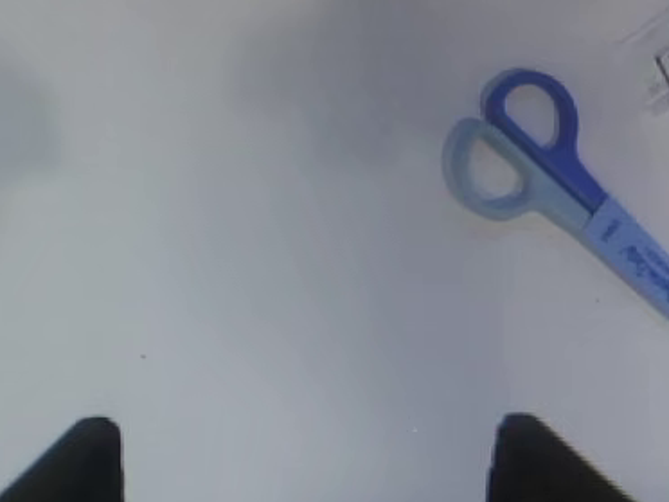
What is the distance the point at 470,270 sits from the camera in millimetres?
299

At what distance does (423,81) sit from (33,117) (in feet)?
0.401

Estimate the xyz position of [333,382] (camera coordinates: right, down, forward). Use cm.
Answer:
(0.0, 4.2, 28.6)

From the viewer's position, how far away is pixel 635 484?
33.0cm

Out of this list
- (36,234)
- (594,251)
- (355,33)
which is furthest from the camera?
(594,251)

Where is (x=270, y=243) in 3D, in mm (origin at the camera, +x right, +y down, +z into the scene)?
(-20, -2, 275)

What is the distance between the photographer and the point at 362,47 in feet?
0.917

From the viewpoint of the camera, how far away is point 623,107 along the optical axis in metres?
0.314

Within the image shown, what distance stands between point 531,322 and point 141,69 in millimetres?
156

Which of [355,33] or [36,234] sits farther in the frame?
[355,33]

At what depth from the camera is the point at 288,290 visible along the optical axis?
10.94 inches

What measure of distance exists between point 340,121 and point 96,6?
81 mm

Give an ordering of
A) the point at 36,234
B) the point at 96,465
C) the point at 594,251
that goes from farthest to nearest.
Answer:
1. the point at 594,251
2. the point at 36,234
3. the point at 96,465

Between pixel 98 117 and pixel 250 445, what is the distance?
111mm

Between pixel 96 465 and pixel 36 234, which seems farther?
pixel 36 234

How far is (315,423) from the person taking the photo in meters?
0.285

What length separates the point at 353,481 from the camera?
0.291 metres

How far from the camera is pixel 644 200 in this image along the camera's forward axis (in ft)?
1.052

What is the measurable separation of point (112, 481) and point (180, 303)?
157 mm

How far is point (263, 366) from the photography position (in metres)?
0.277

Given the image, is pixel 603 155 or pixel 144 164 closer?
pixel 144 164

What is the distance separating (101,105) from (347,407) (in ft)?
0.402

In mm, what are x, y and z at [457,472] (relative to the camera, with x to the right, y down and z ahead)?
(42, 75, 304)
